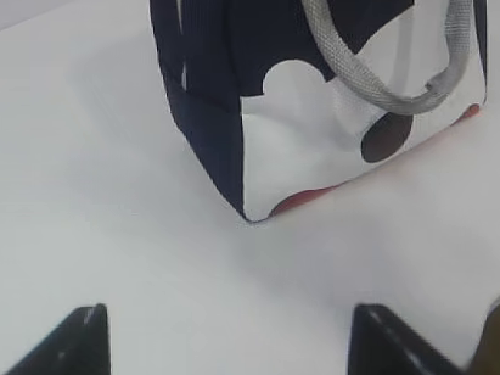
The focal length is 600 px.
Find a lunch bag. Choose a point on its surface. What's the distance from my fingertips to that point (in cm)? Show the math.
Where the fingertips would meet: at (227, 347), depth ≈ 12.0 cm
Lunch bag: at (313, 50), depth ≈ 34.4 cm
Ahead = object depth - fingertip depth = 34.4 - 12.0 = 22.4 cm
Right of the fingertips ≈ 5.3 cm
Down from the fingertips ≈ -11.2 cm
Total distance = √(ahead² + right² + down²) = √(22.4² + 5.3² + (-11.2)²) = 25.6 cm
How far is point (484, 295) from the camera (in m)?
0.379
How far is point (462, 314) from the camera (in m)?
0.373
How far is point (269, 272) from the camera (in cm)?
41.4
